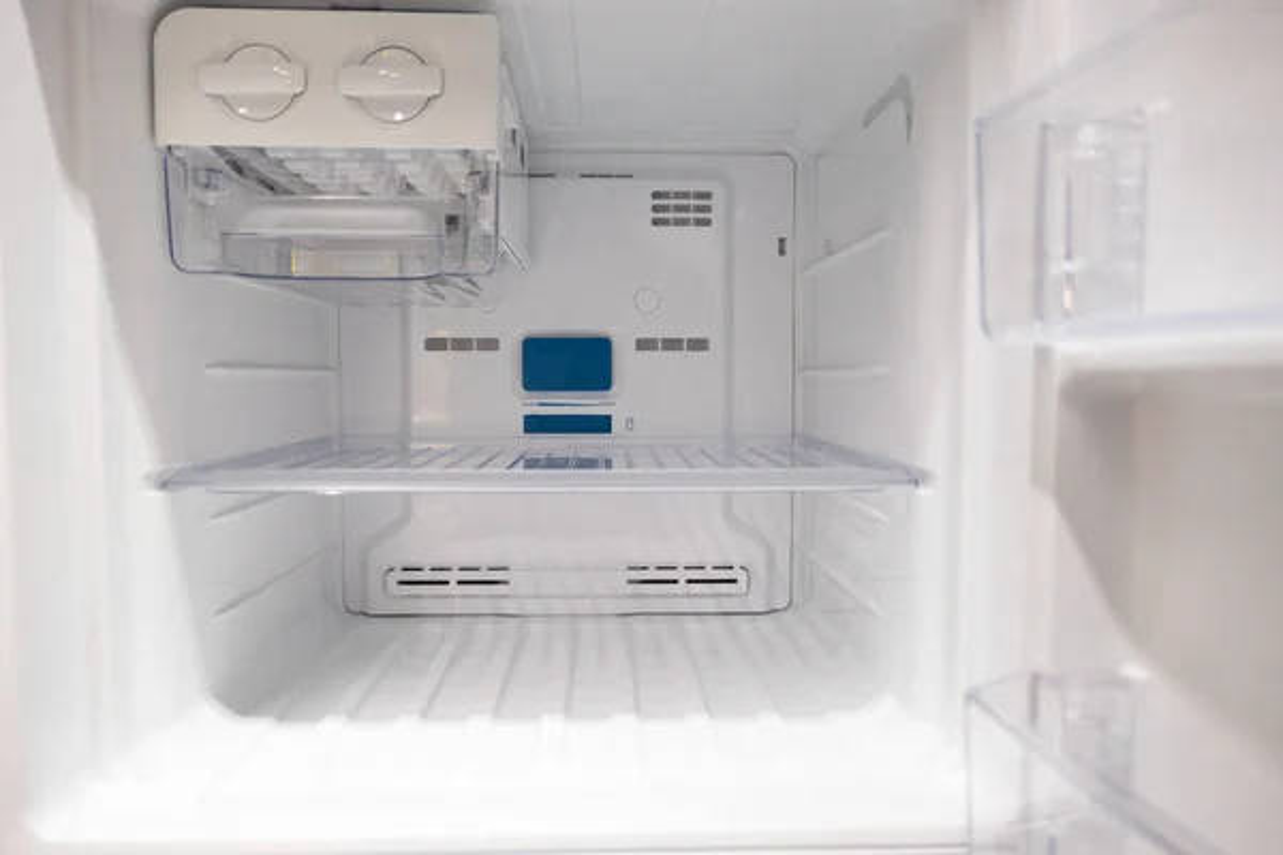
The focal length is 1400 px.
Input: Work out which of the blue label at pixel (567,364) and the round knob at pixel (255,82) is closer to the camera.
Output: the round knob
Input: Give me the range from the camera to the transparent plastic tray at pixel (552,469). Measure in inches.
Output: roughly 37.0 inches
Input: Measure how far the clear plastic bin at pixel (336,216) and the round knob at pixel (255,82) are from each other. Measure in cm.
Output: roughly 10.6 centimeters
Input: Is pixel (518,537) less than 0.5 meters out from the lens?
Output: no
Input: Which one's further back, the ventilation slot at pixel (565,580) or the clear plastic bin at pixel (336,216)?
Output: the ventilation slot
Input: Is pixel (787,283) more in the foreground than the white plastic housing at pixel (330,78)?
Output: no
